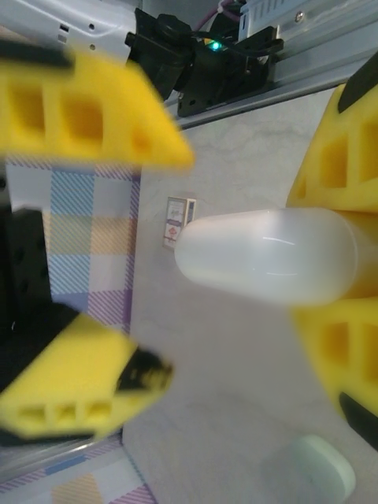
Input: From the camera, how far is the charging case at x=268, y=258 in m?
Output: 0.061
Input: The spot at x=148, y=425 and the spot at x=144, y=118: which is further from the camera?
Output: spot at x=148, y=425
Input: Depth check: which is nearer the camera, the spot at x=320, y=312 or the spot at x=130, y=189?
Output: spot at x=320, y=312
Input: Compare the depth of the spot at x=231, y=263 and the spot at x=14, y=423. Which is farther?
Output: spot at x=14, y=423
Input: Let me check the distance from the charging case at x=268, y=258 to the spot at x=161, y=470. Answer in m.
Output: 0.675
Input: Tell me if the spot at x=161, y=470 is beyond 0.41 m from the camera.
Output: yep
